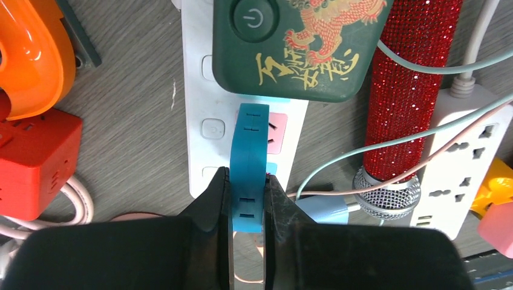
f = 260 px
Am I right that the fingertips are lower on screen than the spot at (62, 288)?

no

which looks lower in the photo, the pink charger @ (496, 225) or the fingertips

the pink charger @ (496, 225)

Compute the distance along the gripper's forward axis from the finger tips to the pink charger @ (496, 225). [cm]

1.7 centimeters

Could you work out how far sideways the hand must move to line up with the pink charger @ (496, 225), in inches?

9.0 inches to the right

